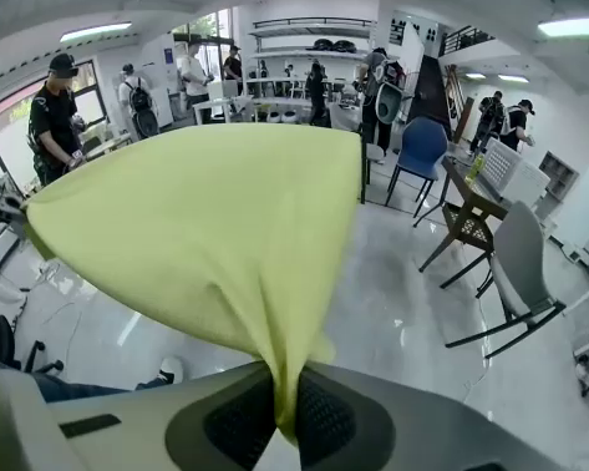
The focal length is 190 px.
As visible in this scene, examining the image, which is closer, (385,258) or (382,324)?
(382,324)

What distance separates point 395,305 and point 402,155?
6.125 ft

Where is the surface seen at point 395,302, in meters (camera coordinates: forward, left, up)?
(1.413, -0.838, -0.523)

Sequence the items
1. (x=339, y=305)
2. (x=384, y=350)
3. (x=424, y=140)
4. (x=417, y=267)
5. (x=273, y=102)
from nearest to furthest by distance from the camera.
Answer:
(x=384, y=350), (x=339, y=305), (x=417, y=267), (x=424, y=140), (x=273, y=102)

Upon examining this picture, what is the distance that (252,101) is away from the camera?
12.817 ft

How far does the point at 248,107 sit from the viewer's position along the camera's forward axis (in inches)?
153.79

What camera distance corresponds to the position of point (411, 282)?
1556 millimetres

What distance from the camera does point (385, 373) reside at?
1.011m

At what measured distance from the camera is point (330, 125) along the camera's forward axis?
3.582 meters

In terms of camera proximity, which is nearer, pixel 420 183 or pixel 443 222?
pixel 443 222

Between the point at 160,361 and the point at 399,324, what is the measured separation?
181.5cm

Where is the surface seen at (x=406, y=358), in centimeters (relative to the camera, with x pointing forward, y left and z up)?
(107.7, -81.5, -83.4)

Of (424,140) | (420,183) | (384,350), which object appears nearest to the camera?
(384,350)

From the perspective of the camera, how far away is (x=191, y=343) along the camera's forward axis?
1.120 meters

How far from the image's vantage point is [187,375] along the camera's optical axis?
0.945m

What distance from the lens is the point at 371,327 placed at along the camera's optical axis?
1.258 meters

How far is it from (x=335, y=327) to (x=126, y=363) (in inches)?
64.48

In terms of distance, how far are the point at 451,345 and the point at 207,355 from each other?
182.0cm

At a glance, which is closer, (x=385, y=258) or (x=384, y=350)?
(x=384, y=350)

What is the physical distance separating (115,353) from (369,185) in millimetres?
3526

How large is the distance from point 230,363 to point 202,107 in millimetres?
4151

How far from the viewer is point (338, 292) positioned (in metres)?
1.478

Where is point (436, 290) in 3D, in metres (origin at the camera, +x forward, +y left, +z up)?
(1.489, -1.312, -0.462)
